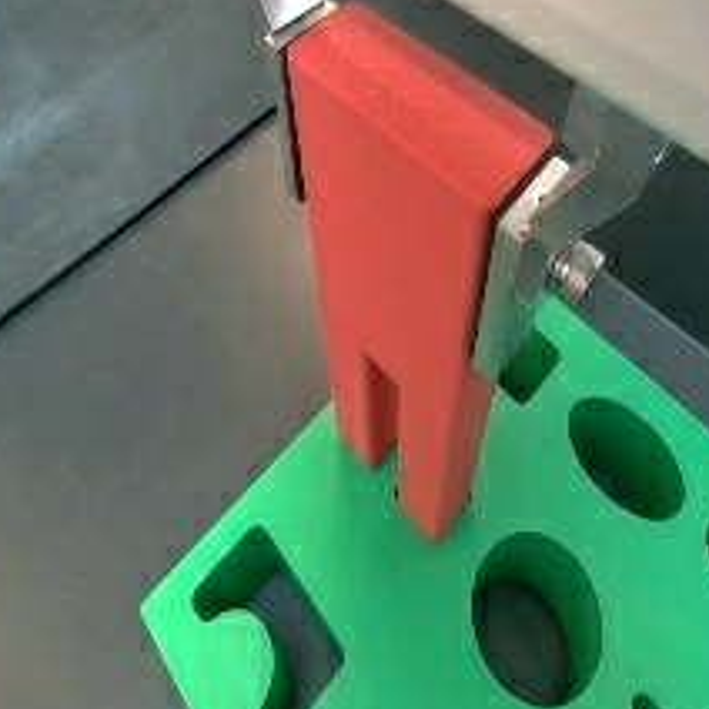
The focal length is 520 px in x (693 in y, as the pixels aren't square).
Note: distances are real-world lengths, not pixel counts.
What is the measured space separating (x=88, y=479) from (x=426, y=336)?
0.824ft

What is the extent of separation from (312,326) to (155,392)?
4.14 inches

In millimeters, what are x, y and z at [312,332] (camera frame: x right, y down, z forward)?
(-27, -11, 348)

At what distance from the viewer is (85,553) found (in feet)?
0.956

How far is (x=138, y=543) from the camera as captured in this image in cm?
29.2

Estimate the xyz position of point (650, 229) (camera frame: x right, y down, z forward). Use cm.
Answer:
(18.6, -5.9, 32.0)

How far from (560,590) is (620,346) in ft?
0.464

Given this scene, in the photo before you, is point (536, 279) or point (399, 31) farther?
point (399, 31)

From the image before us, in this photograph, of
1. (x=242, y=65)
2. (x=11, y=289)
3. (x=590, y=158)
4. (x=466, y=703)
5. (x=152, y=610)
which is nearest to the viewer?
(x=590, y=158)

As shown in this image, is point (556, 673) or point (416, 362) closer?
point (416, 362)

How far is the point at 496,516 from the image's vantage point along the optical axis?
0.759ft

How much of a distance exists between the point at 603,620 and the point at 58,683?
25.9 centimetres

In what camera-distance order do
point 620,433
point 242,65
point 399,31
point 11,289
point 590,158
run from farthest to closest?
point 242,65 > point 11,289 > point 620,433 > point 399,31 > point 590,158

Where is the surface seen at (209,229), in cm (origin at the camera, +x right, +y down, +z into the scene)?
(-10.9, -7.1, 39.7)

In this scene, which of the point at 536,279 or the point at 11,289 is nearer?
the point at 536,279

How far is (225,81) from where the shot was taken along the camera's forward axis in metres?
0.437

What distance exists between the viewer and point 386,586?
0.222 m

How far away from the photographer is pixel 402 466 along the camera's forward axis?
0.205m

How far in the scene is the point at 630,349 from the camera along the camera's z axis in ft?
1.061

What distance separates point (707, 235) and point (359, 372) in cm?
23.6

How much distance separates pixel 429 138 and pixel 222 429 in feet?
0.785

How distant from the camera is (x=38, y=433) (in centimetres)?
32.8

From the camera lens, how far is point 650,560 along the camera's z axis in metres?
0.217
